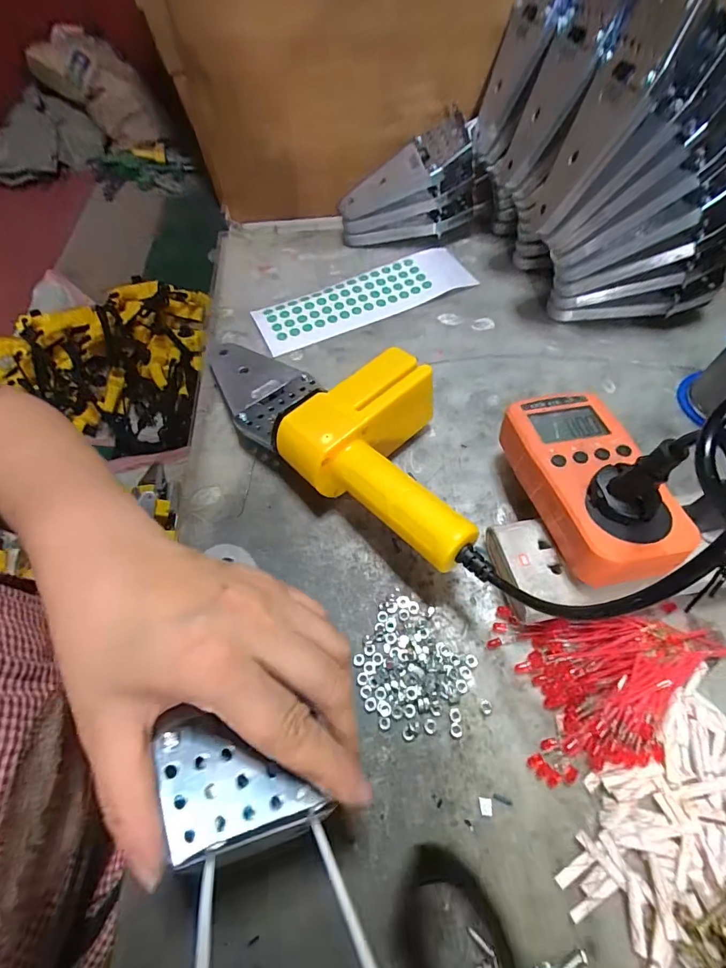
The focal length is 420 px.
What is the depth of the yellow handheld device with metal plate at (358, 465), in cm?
30.8
